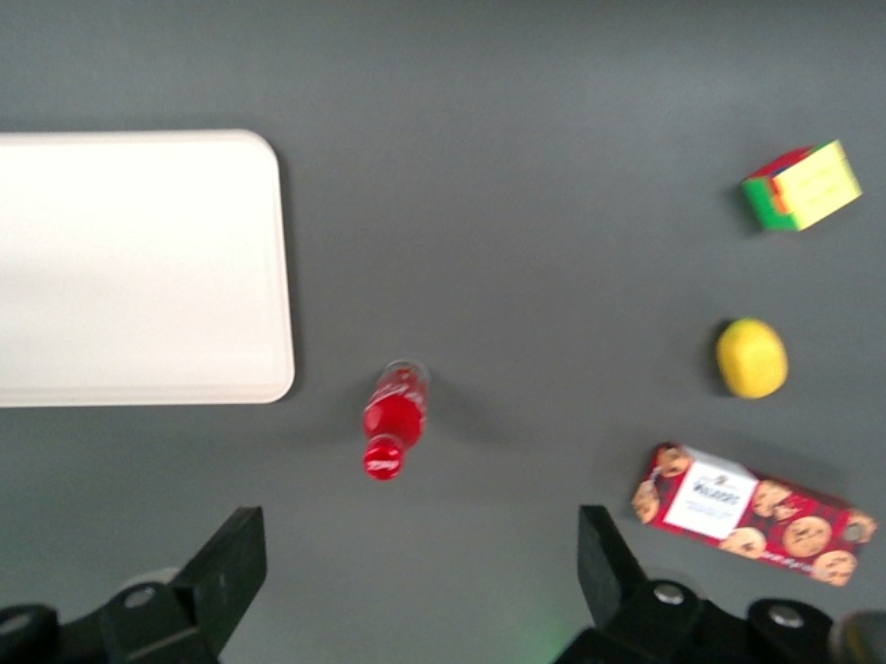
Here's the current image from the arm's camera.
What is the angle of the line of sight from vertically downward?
~12 degrees.
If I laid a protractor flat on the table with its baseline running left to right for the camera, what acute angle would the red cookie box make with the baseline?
~19 degrees.
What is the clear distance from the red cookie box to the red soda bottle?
~25.3 centimeters.
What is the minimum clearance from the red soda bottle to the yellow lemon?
~28.8 centimeters.
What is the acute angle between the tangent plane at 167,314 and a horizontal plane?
~0 degrees.
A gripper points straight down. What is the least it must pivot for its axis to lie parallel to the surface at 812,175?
~89 degrees.
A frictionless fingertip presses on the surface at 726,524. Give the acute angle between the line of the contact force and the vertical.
~1 degree.
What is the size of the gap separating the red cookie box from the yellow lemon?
~7.3 centimeters.
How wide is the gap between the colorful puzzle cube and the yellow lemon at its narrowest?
~8.7 centimeters.
